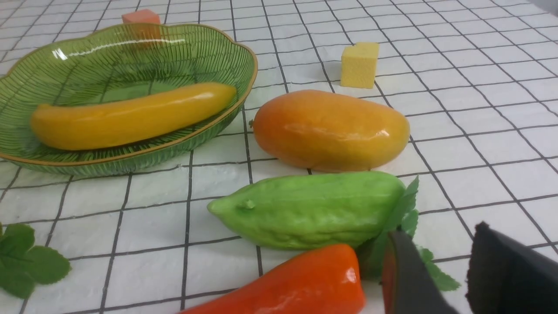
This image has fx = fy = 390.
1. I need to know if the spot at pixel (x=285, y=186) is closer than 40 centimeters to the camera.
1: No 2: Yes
2
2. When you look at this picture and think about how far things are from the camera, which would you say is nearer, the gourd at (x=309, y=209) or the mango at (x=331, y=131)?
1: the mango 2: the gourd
2
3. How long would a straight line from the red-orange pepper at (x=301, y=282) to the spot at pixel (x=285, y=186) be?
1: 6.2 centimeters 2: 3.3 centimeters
1
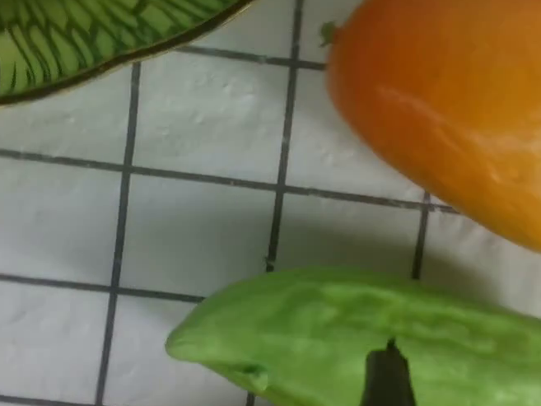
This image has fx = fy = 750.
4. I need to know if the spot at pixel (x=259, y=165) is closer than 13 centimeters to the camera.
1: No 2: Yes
1
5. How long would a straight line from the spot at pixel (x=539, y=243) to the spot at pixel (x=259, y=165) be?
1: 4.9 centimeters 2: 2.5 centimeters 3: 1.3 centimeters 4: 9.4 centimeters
4
